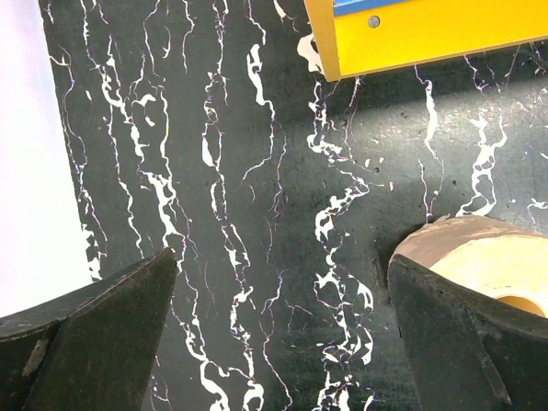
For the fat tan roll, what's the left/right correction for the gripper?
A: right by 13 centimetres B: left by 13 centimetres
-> A
